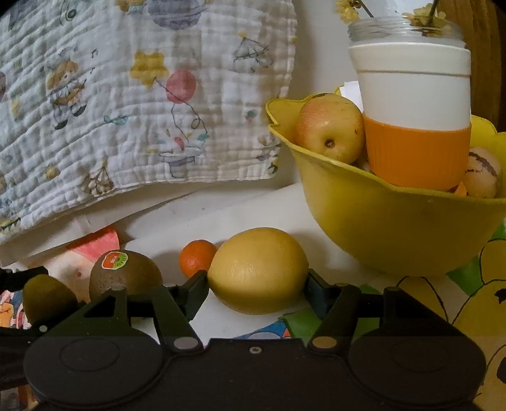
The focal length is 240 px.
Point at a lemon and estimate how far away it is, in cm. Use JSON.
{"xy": [257, 273], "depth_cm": 11.6}
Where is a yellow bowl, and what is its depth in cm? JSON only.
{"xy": [396, 230], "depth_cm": 10.2}
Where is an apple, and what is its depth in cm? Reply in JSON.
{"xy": [329, 127], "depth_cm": 14.4}
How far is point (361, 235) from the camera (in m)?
0.125
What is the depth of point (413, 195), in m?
0.077
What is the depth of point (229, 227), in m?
0.227
